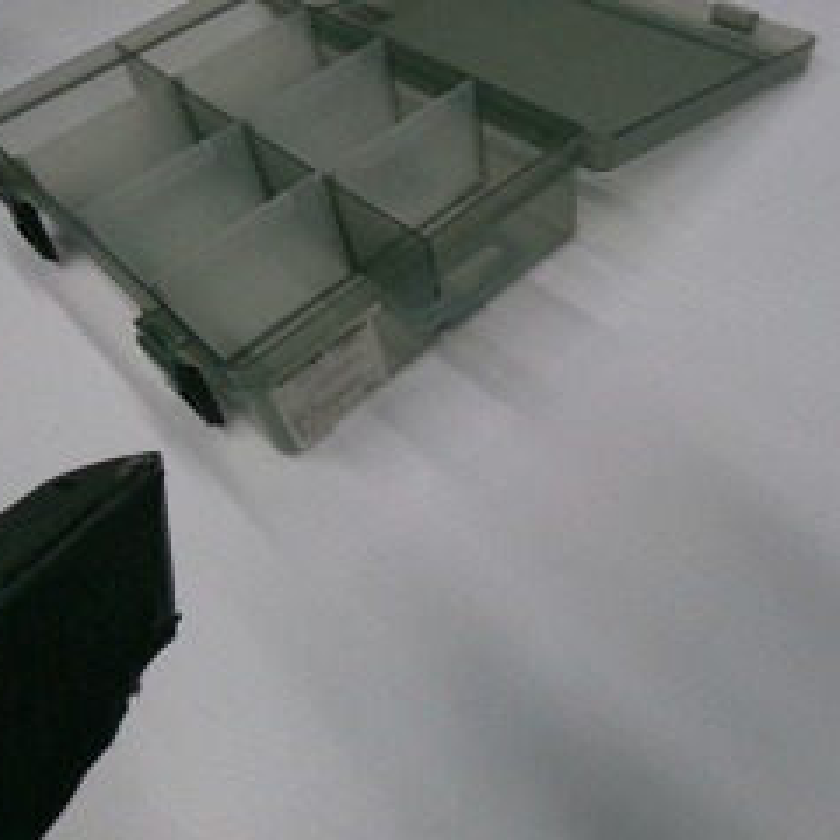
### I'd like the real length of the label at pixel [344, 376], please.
Around 1.3 inches

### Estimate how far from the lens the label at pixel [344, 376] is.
Around 8.5 inches

